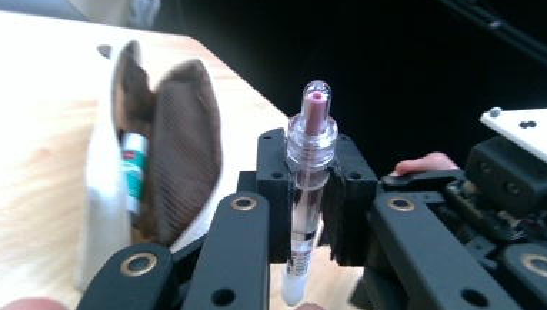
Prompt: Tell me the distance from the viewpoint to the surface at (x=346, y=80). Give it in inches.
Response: 45.2

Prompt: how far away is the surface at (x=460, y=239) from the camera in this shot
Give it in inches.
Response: 7.5

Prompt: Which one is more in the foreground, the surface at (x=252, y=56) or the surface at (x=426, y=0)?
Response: surface at (x=426, y=0)

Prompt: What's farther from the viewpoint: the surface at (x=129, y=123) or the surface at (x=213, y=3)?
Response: surface at (x=213, y=3)

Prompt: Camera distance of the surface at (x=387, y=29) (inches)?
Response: 40.9

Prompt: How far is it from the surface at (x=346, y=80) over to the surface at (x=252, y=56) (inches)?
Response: 15.8

